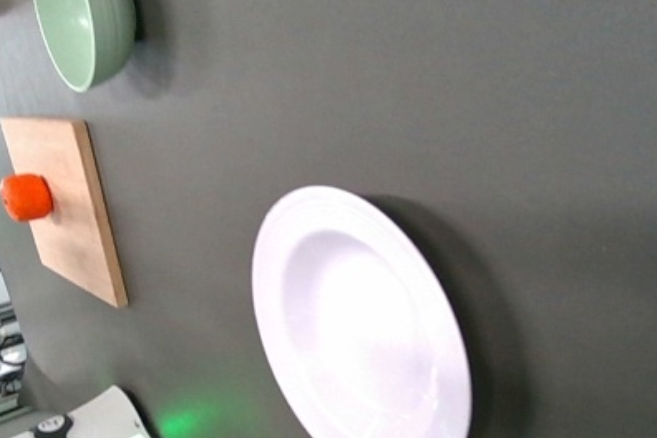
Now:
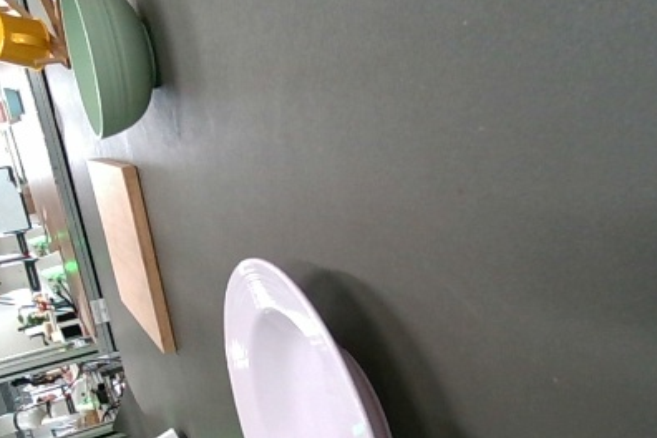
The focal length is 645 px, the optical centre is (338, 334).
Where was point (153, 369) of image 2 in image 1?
[81, 331]
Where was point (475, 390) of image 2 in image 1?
[528, 271]
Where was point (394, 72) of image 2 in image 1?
[466, 31]
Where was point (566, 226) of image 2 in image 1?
[622, 139]
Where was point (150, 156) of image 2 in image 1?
[111, 110]
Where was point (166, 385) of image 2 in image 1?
[106, 343]
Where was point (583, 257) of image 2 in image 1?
[635, 160]
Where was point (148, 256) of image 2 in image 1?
[99, 211]
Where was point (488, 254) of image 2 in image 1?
[550, 166]
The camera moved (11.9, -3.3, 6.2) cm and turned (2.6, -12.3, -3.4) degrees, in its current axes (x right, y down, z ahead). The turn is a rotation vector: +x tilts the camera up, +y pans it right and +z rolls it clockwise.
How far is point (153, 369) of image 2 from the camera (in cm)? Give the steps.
In image 1: (81, 331)
Lens distortion: small
Without the rotation = (81, 331) rotated by (-2.6, 12.3, 3.4) degrees = (231, 349)
Disparity in x = 231 - 153 = 78 px
Pixels from centre = 231 - 338 = -107 px
Depth = (focal length × move right - pixels from centre × move ahead) / disparity = (645 × 11.9 - (-107) × 6.2) / 78 = (7675.5 - (-663.4)) / 78 = 8338.9 / 78 = 106.9 cm
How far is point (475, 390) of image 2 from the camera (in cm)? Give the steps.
In image 1: (528, 271)
Lens distortion: small
Without the rotation = (528, 271) rotated by (-2.6, 12.3, 3.4) degrees = (693, 313)
Disparity in x = 693 - 475 = 218 px
Pixels from centre = 693 - 338 = 355 px
Depth = (focal length × move right - pixels from centre × move ahead) / disparity = (645 × 11.9 - 355 × 6.2) / 218 = (7675.5 - 2201) / 218 = 5474.5 / 218 = 25.1 cm
